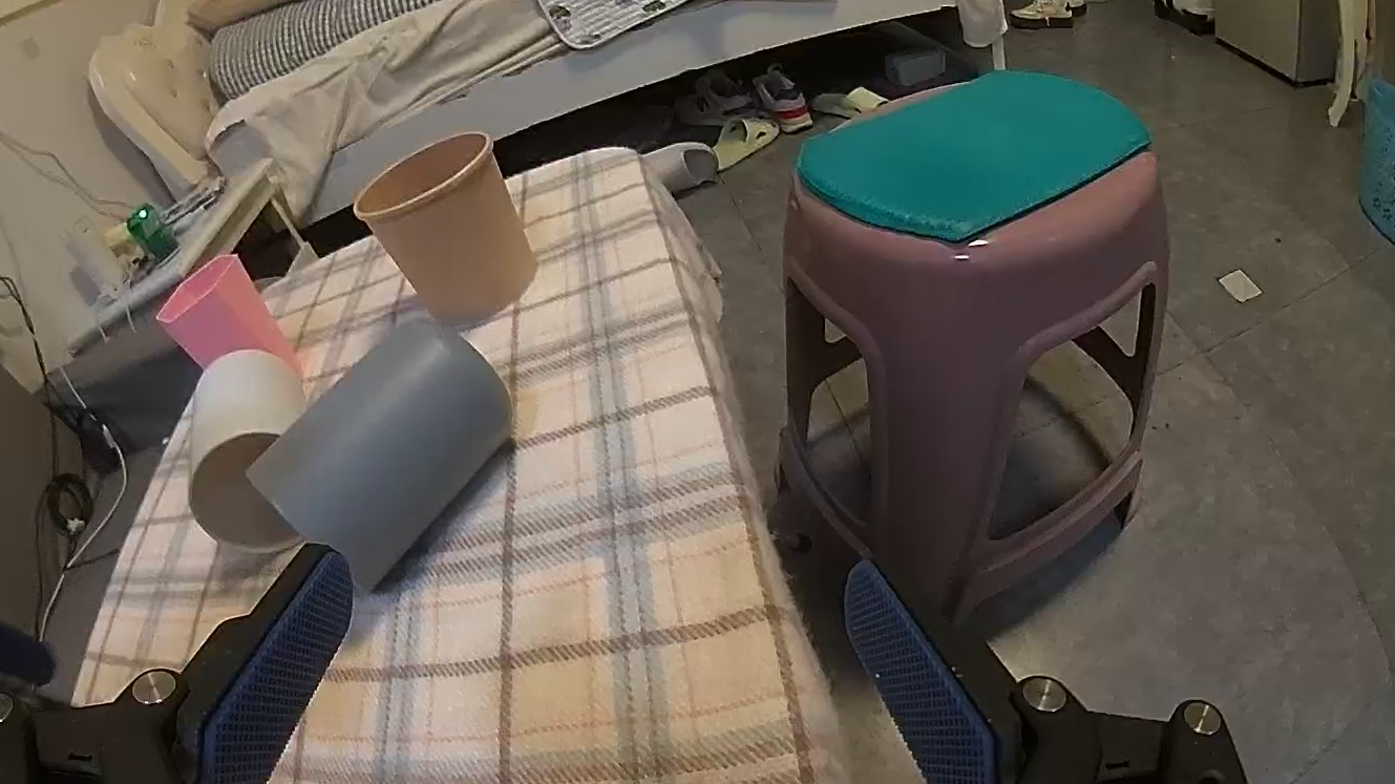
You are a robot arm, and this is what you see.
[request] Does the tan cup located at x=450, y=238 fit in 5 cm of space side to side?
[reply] no
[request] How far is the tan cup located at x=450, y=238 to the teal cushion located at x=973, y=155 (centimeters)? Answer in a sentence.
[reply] Taking depth into account, the tan cup located at x=450, y=238 and the teal cushion located at x=973, y=155 are 37.3 cm apart.
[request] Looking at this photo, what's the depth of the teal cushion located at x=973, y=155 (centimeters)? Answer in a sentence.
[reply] Measured from the camera, the teal cushion located at x=973, y=155 is 40.3 cm away.
